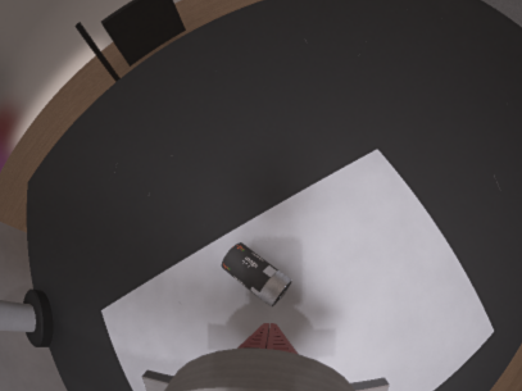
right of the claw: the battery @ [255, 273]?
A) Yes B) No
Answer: B
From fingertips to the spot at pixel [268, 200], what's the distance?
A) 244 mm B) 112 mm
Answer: B
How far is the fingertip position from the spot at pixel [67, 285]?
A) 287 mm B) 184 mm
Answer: A
